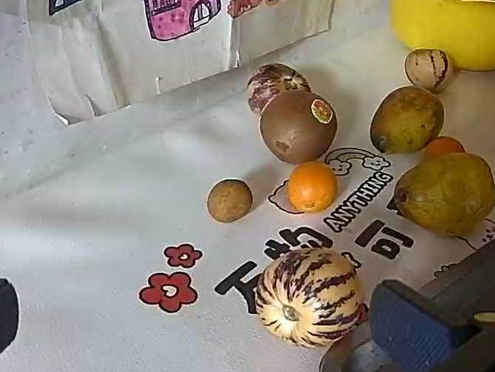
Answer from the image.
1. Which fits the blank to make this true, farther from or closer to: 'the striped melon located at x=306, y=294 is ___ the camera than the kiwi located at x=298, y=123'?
closer to
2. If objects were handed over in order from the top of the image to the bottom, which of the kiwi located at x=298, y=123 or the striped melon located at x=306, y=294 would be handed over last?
the striped melon
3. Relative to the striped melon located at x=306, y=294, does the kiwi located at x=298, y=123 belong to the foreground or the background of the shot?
the background
